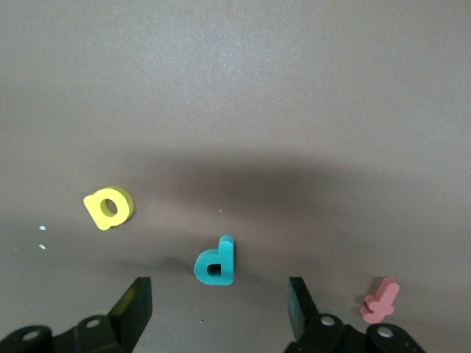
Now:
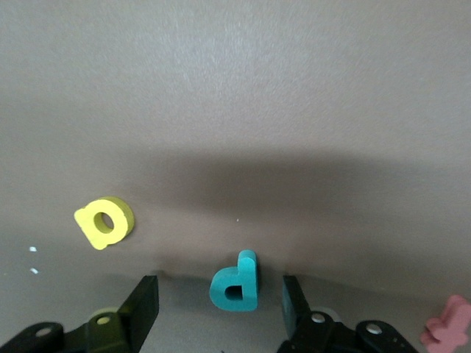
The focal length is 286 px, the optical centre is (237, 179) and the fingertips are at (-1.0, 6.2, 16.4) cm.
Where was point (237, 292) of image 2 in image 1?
[217, 269]
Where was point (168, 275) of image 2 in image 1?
[159, 253]
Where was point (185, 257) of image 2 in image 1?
[175, 239]
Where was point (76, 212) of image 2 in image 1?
[85, 198]
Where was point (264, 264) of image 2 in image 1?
[240, 246]
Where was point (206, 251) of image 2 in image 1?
[193, 235]
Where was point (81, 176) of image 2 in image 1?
[90, 167]
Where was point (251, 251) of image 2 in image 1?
[230, 236]
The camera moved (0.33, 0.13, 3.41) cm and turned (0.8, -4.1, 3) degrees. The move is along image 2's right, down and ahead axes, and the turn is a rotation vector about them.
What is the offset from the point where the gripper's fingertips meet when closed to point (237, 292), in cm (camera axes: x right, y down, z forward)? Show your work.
Same point in image 1: (217, 269)
Lens distortion: small
Corrected for the turn = (217, 269) rotated by (-0.8, 4.1, -3) degrees = (242, 274)
Parallax in y = 274 - 292 = -18 px
Pixels from centre = 274 - 179 = 95 px
Depth = (focal length × move down - pixels from centre × move ahead) / parallax = (286 × 0.13 - 95 × 3.41) / (-18) = (37.18 - 323.95) / (-18) = -286.77 / (-18) = 15.9 cm
Right of the camera = (x - centre x) × depth / focal length = (237 - 237) × 15.9 / 286 = 0.0 cm
Down from the camera = (y - centre y) × depth / focal length = (292 - 179) × 15.9 / 286 = 6.3 cm
Offset = (right, down, depth) - fingertips = (0.0, 6.3, 15.9) - (-1.0, 6.2, 16.4) = (1.0, 0.1, -0.5) cm
Is that point where the fingertips would close? yes
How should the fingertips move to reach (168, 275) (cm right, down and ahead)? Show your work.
Same point in image 1: (159, 253)
Lens distortion: small, but there's too little parallax to triangulate reliably
Depth by eye ≈ 15.9 cm
Right of the camera = (x - centre x) × depth / focal length = (168 - 237) × 15.9 / 286 = -3.8 cm
Down from the camera = (y - centre y) × depth / focal length = (275 - 179) × 15.9 / 286 = 5.3 cm
Offset = (right, down, depth) - fingertips = (-3.8, 5.3, 15.9) - (-1.0, 6.2, 16.4) = (-2.8, -0.9, -0.5) cm
Is that point where the fingertips would close? maybe
